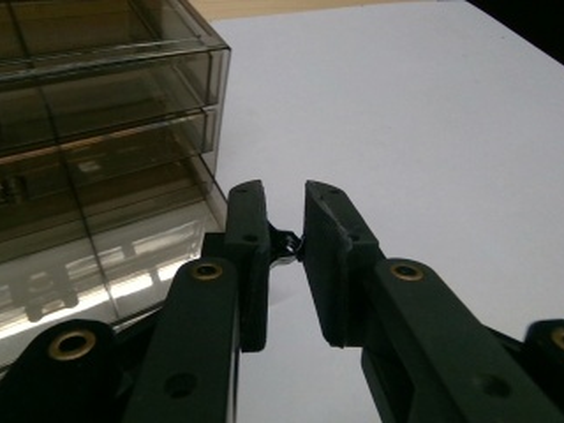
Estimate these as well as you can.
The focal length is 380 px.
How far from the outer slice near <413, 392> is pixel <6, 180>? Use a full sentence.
I can't see the outer slice here.

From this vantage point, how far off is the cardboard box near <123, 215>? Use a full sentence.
I don't see the cardboard box anywhere in the frame.

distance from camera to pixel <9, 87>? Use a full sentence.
Pixel <9, 87> is at a depth of 13.3 centimetres.

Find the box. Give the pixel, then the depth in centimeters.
<16, 159>, 15.6 centimetres

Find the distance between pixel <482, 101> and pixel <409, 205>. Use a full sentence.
Measured in 3D, the distance from pixel <482, 101> to pixel <409, 205> is 19.1 centimetres.

